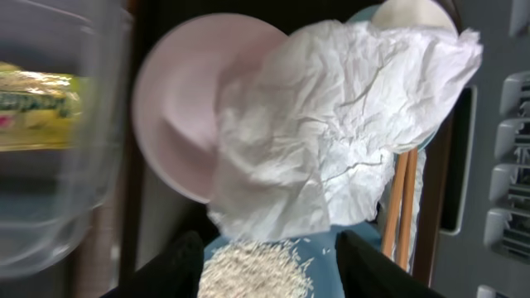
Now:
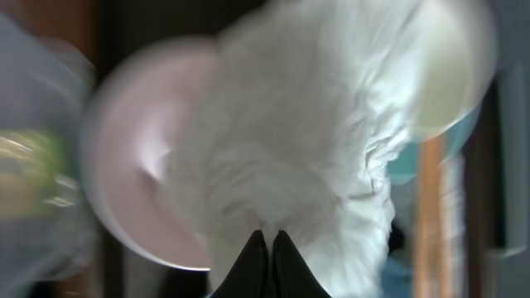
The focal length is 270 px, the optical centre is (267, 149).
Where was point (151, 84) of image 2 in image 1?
[187, 53]
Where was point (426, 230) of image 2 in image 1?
[397, 203]
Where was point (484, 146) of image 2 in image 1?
[446, 147]
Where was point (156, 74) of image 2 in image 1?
[193, 44]
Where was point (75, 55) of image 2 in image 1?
[120, 15]
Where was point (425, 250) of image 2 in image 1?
[394, 219]
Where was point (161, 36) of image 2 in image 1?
[198, 11]
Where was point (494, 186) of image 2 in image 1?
[448, 181]
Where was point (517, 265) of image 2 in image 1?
[454, 243]
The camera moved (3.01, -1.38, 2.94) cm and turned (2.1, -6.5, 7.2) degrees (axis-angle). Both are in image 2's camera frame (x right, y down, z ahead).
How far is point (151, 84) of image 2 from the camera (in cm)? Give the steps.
Match in image 1: (187, 53)
Lens distortion: small
Corrected for the turn = (187, 53) rotated by (-2.1, 6.5, -7.2) degrees = (210, 75)
Disparity in x = 210 - 151 = 59 px
Pixels from centre = 210 - 267 = -57 px
Depth = (focal length × move right - pixels from centre × move ahead) / disparity = (270 × 3.01 - (-57) × 2.94) / 59 = (812.7 - (-167.58)) / 59 = 980.28 / 59 = 16.6 cm
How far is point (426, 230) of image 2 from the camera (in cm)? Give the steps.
Match in image 1: (397, 203)
Lens distortion: small
Corrected for the turn = (397, 203) rotated by (-2.1, 6.5, -7.2) degrees = (445, 197)
Disparity in y = 197 - 230 = -33 px
Pixels from centre = 197 - 149 = 48 px
Depth = (focal length × move down - pixels from centre × move ahead) / disparity = (270 × (-1.38) - 48 × 2.94) / (-33) = (-372.6 - 141.12) / (-33) = -513.72 / (-33) = 15.6 cm
